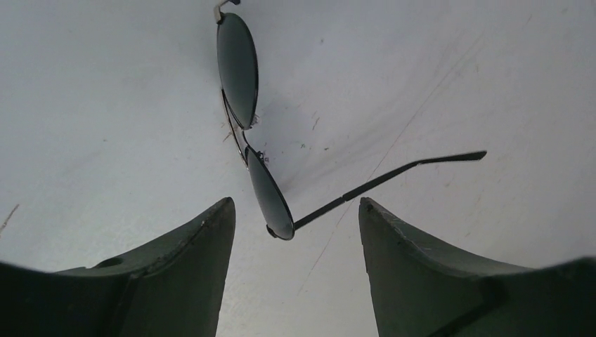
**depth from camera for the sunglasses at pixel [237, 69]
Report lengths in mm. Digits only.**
150

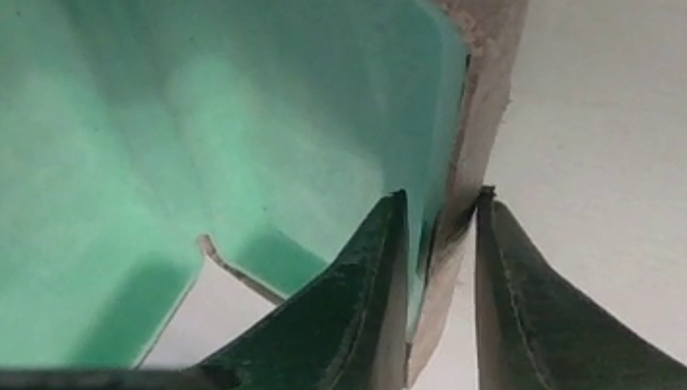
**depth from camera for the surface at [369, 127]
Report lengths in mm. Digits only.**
134

